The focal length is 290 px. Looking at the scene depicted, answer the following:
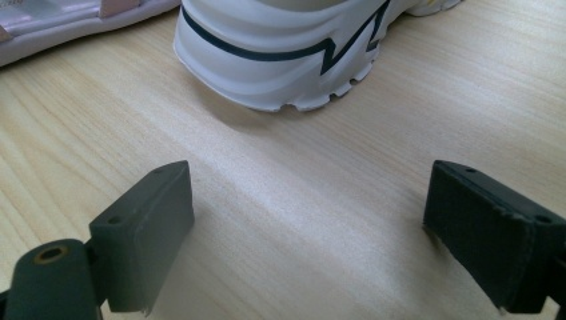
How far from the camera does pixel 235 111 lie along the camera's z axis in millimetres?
125

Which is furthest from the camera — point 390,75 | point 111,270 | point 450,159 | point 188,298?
point 390,75

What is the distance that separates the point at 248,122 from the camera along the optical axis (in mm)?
122

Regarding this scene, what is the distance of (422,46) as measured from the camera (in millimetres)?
141

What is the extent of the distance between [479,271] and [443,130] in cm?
6.6

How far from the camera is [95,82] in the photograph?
134 mm

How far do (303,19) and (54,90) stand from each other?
0.391ft

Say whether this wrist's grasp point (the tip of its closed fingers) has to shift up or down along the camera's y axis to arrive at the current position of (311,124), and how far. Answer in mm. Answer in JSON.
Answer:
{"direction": "up", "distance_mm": 21}

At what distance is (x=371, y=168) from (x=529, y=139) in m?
0.066

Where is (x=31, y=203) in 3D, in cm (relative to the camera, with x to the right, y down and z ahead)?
(-9.3, 1.6, 10.6)

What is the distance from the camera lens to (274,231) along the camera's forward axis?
0.100m

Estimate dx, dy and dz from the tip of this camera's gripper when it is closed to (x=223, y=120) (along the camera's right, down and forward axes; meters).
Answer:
(-0.034, -0.023, 0.010)

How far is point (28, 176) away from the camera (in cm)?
11.2

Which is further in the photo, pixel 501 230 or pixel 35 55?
pixel 35 55

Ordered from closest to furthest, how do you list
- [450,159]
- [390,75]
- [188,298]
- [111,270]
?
[111,270], [188,298], [450,159], [390,75]

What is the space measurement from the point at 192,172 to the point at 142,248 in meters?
0.052

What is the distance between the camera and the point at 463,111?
0.401ft

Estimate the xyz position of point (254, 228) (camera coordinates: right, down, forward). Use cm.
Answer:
(-1.0, 2.4, 10.1)

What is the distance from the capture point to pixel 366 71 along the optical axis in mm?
130

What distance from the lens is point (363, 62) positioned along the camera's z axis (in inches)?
4.97

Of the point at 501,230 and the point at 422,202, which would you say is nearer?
the point at 501,230

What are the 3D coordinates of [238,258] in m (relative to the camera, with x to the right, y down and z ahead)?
(-0.015, 0.033, 0.096)

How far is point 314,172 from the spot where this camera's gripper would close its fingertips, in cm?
0.4

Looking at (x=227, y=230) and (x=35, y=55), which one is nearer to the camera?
(x=227, y=230)

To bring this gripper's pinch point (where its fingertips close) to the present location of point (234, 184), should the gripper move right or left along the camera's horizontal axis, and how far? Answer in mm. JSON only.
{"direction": "left", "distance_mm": 27}

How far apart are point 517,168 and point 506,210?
0.210 feet

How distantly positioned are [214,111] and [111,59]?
6.3cm
